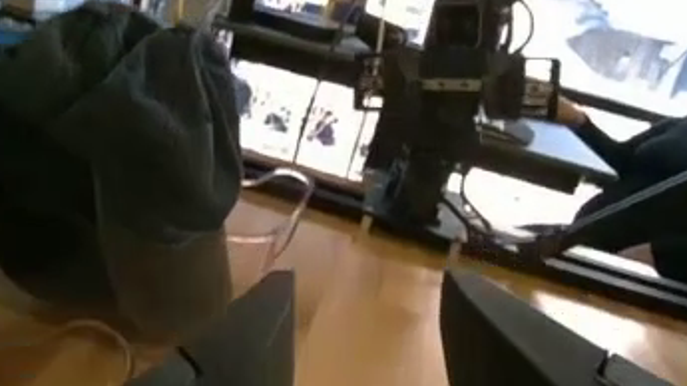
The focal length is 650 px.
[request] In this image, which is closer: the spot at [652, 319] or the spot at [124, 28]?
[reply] the spot at [124, 28]
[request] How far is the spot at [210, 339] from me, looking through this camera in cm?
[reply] 7.6 centimeters
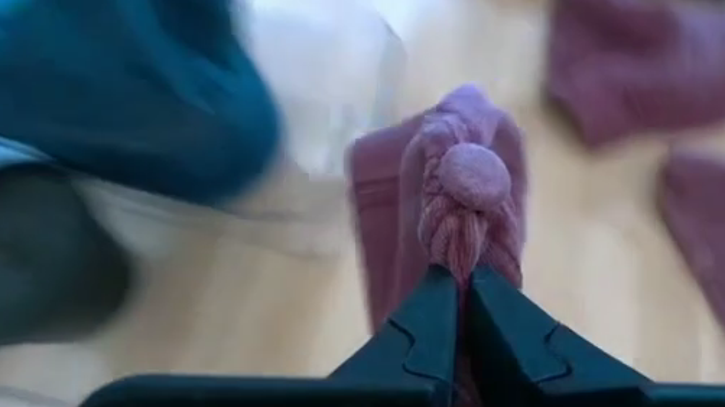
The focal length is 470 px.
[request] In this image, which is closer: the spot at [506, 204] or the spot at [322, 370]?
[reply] the spot at [506, 204]
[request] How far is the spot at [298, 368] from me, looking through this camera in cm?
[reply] 34.6 centimeters
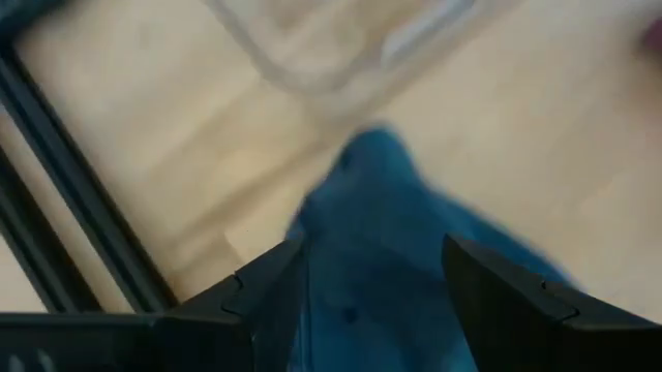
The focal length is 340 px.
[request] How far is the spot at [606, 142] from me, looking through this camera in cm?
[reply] 24.3 centimeters
